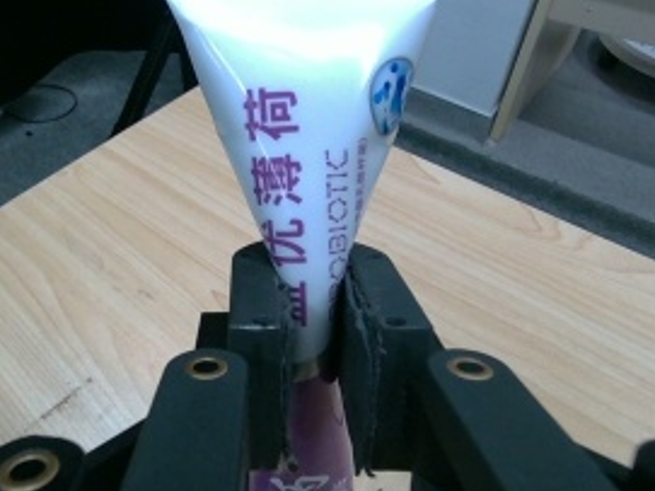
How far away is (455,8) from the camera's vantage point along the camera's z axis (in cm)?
129.0

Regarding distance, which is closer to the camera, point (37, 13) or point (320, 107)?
point (320, 107)

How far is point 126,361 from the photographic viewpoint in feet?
0.85

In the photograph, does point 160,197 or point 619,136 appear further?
point 619,136

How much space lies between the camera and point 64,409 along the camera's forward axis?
24.1 centimetres

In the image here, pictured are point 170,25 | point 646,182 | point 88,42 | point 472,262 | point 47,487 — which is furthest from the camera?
point 88,42

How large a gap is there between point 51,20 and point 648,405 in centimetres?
153.5

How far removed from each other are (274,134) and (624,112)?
1729 millimetres

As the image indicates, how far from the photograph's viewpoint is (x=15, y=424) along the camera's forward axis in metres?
0.23

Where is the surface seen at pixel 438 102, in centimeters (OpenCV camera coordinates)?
(29.0, -37.9, 144.8)

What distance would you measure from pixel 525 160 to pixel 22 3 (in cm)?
132.2

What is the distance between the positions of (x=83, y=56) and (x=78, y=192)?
1.56 meters

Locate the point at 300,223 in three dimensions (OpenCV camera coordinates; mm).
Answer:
(-4, -3, 84)

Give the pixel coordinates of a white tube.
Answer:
[305,107]

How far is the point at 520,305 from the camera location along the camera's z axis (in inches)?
12.14

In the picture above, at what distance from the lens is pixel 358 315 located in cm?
8.5

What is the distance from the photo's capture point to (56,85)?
5.035 ft

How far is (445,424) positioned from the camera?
6.6 centimetres
